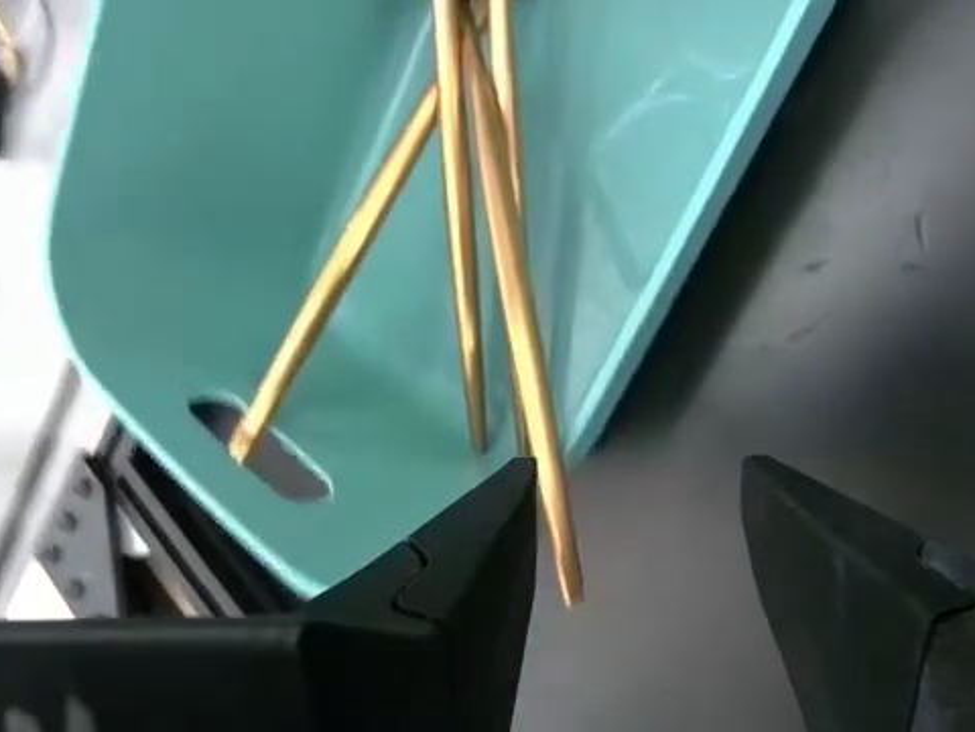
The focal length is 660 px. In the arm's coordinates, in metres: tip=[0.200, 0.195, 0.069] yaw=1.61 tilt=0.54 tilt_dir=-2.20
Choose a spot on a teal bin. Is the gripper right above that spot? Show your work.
Teal bin: pixel (250, 94)
Going straight down, the gripper lands at: (735, 436)
Offset right in the image: about -0.122 m
Offset up in the image: about 0.094 m
Image right, in the arm's axes = (cos(yaw), sin(yaw)) = (cos(1.61), sin(1.61)) = (-0.039, 0.999)
Image up, in the arm's axes = (-sin(yaw), cos(yaw)) = (-0.999, -0.039)
Move = offset right * image right + offset up * image up = -0.122 * (-0.039, 0.999) + 0.094 * (-0.999, -0.039) = (-0.089, -0.126) m
Goal = tip + move = (0.200, 0.195) + (-0.089, -0.126) = (0.111, 0.069) m
Distance to move = sqrt((-0.089)^2 + (-0.126)^2) = 0.154 m
Lined up (within 0.02 m)? 0.154 >= 0.02, so no
